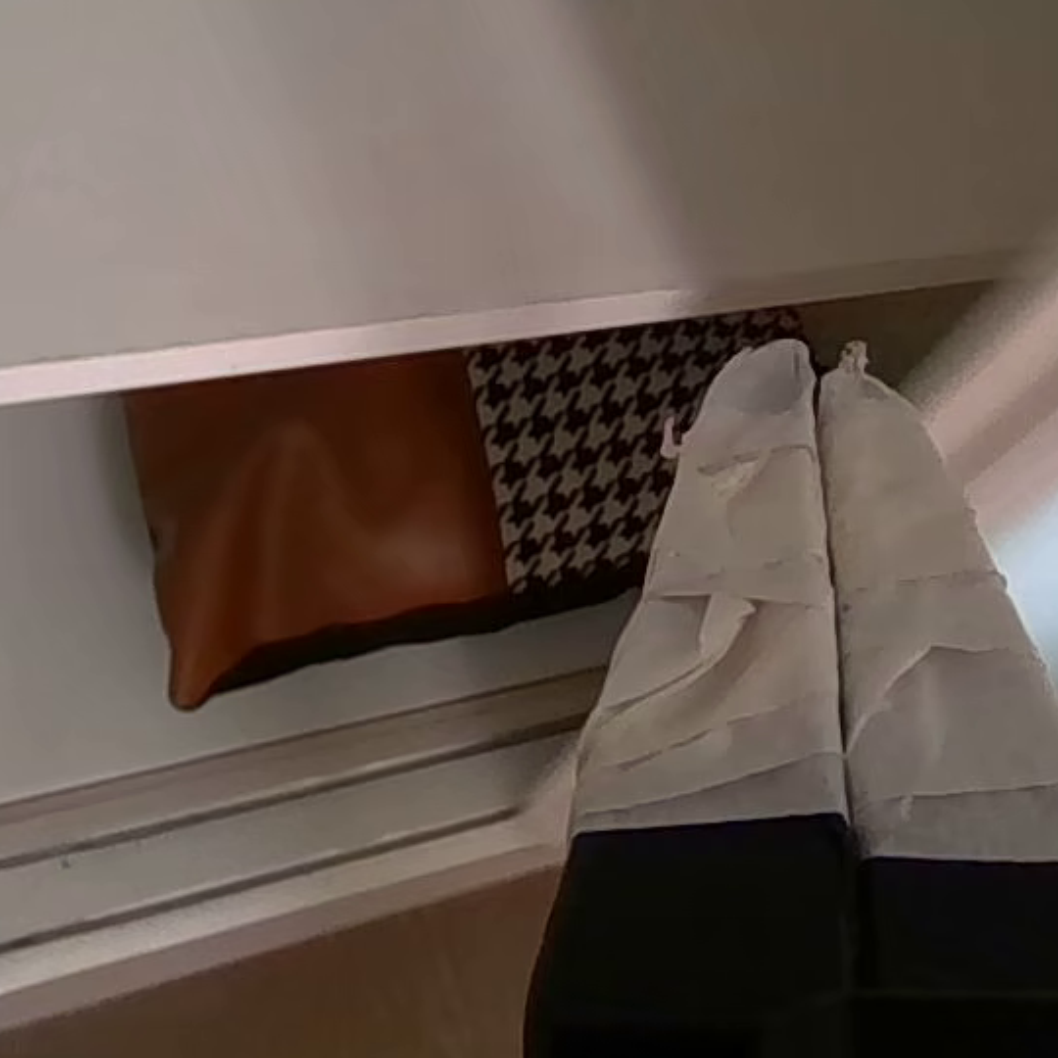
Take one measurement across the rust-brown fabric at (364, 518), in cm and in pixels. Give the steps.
Physical size ≈ 18.6 cm
Opposite edges: (155, 551), (492, 499)
Size in pixels = √((492 − 155)² + (551 − 499)²) = 341 px
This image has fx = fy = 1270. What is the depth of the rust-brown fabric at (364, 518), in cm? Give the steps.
Distance = focal length × physical size / size in pixels = 1270 × 18.6 / 341 = 69.3 cm
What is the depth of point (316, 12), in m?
0.365
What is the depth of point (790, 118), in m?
0.403
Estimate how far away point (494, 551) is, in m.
0.712
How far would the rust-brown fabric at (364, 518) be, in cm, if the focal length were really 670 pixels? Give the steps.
Distance = focal length × physical size / size in pixels = 670 × 18.6 / 341 = 36.5 cm
